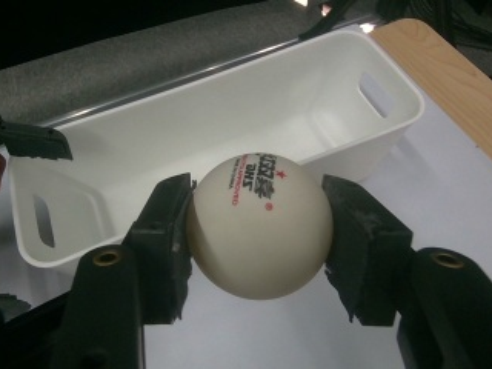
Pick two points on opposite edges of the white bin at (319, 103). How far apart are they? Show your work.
True size: about 27.9 cm
Edge pixels: (15, 216), (411, 84)
Apparent size = sqrt((411 - 15)^2 + (216 - 84)^2) = 417 px
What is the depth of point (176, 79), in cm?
128.5
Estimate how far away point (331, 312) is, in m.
0.258
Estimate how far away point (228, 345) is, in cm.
25.2
